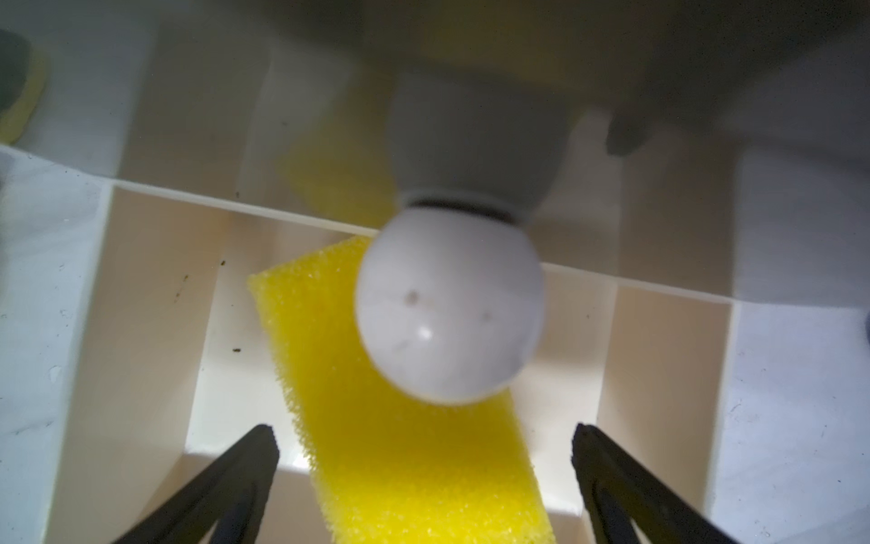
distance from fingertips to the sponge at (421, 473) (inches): 0.5
